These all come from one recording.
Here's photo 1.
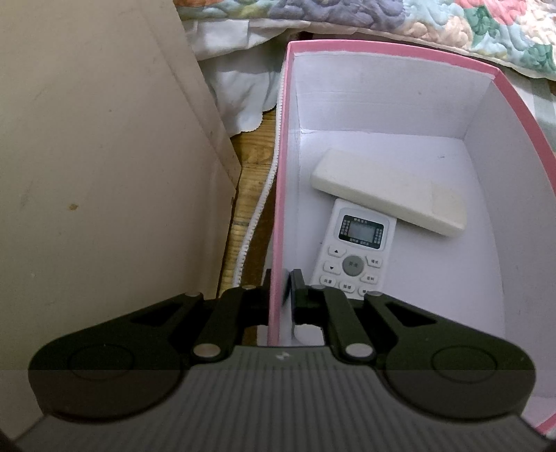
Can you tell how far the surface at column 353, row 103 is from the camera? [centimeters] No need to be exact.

Approximately 23 cm.

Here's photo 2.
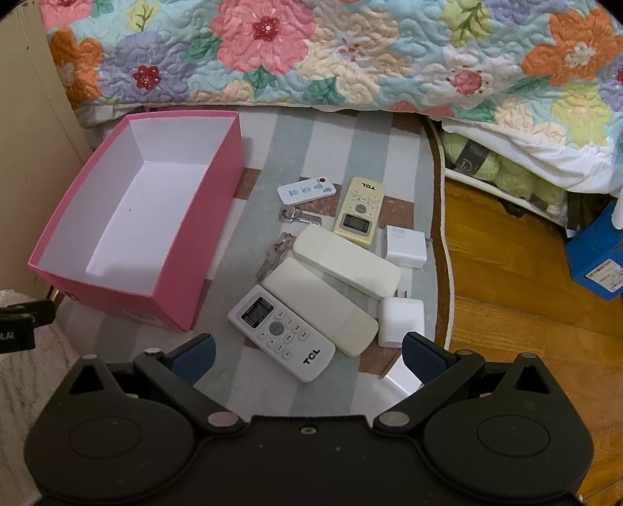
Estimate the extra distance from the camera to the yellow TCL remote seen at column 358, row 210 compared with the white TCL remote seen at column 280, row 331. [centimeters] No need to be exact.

Approximately 8 cm.

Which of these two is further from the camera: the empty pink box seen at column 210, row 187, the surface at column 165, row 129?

The surface at column 165, row 129.

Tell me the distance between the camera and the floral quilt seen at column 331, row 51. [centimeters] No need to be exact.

Approximately 32 cm.

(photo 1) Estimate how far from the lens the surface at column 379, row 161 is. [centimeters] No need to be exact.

Approximately 24 cm.

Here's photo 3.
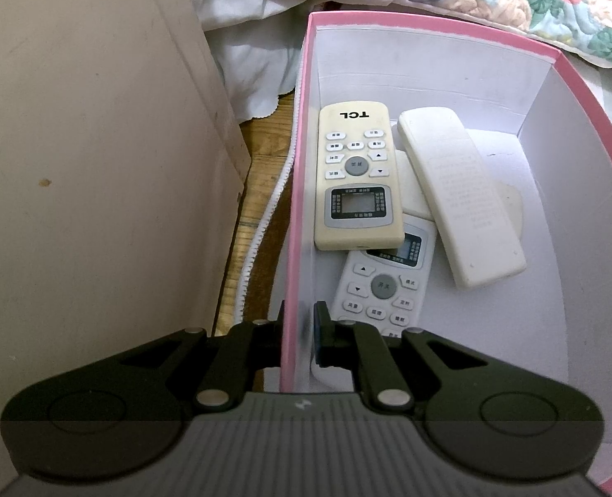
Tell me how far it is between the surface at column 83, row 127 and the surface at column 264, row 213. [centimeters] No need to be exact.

Approximately 17 cm.

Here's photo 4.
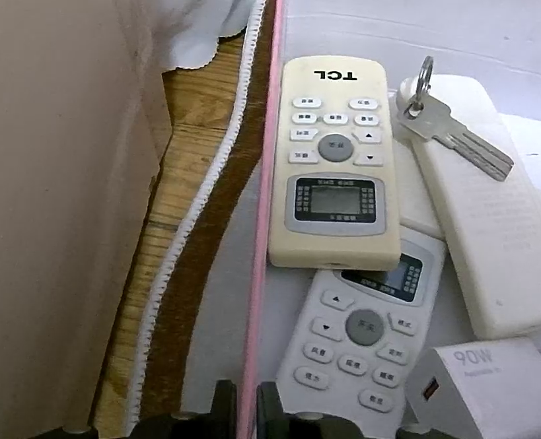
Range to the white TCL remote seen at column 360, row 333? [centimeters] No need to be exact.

Approximately 19 cm.

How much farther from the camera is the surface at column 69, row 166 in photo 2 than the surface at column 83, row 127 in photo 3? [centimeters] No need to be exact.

24 cm.

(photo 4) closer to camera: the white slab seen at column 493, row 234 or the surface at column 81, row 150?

The surface at column 81, row 150.

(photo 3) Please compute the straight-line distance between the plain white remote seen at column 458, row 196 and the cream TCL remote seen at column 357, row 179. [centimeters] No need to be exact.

Approximately 7 cm.

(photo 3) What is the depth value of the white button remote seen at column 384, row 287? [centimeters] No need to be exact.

Approximately 18 cm.

